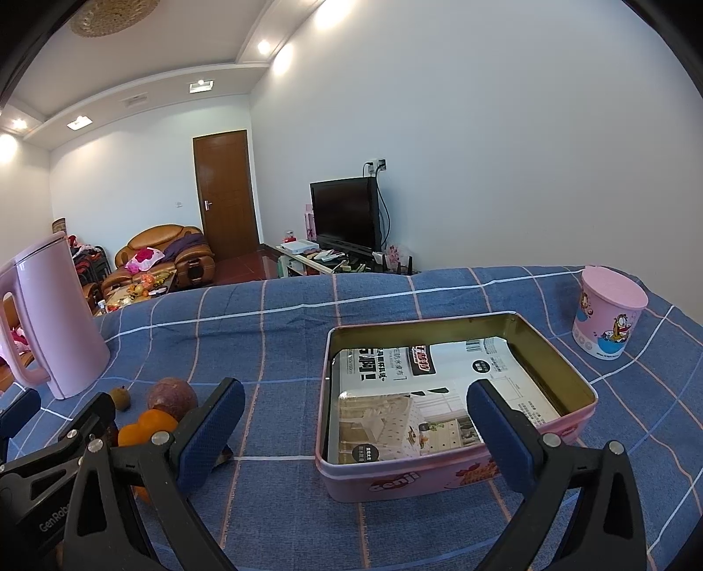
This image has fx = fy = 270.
<question>What's the depth of the point at x=402, y=158 in this frame?
A: 2.03m
B: 1.35m</question>
<answer>B</answer>
<question>What is the depth value of the point at x=440, y=202?
A: 0.77m
B: 1.24m</question>
<answer>B</answer>
<question>So how far away from us is the point at x=205, y=92 in this picture?
A: 0.63m
B: 1.30m
C: 5.42m
D: 2.65m</question>
<answer>D</answer>
